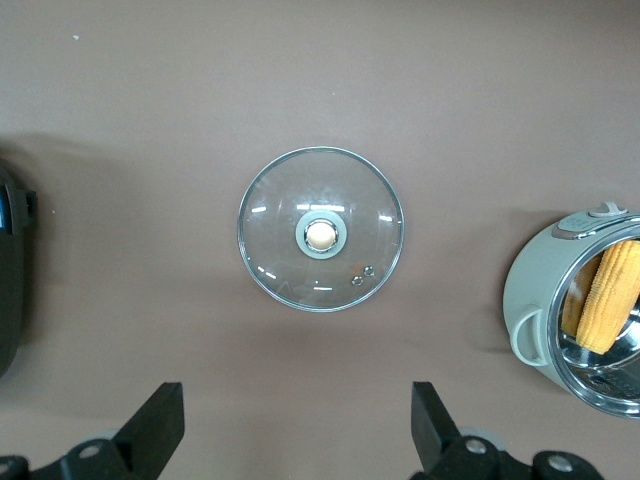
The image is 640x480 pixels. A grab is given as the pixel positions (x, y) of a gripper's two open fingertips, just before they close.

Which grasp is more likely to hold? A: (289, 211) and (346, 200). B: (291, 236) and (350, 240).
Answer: B

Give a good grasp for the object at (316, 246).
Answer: [[292, 238], [350, 230]]

